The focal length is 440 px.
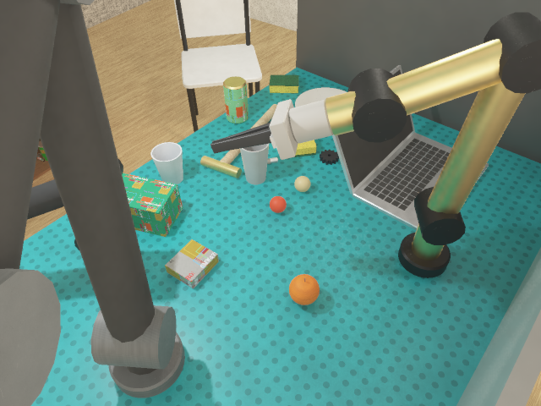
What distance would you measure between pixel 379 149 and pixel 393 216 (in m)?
0.20

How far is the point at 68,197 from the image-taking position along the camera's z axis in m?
0.51

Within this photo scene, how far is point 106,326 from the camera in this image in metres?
0.68

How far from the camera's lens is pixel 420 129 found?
1258 millimetres

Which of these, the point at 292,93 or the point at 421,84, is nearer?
the point at 421,84

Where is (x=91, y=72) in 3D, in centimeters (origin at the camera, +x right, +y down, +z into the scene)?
(-18.4, -13.5, 45.2)

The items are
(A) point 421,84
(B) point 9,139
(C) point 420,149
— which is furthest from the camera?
(C) point 420,149

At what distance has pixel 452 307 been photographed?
856 millimetres

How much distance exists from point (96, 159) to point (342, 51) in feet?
3.50

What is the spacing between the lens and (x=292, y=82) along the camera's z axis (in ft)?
4.56

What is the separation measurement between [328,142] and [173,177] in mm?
437

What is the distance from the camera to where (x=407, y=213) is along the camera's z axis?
101.5 centimetres

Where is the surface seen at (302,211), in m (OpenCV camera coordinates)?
(0.075, 0.019, 1.043)

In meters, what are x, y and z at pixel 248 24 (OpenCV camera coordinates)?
(-0.127, -1.055, 2.585)

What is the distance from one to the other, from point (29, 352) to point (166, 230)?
0.71 meters

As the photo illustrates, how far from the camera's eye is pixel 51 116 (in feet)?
1.46

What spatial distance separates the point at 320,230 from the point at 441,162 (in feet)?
1.29

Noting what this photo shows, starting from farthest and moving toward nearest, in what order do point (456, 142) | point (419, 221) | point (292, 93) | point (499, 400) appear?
point (292, 93), point (419, 221), point (456, 142), point (499, 400)

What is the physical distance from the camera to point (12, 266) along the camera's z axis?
299mm

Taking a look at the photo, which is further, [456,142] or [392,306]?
[392,306]

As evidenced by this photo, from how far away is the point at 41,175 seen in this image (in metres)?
2.57

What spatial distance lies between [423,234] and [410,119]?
0.49 meters

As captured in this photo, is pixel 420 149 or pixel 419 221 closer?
pixel 419 221
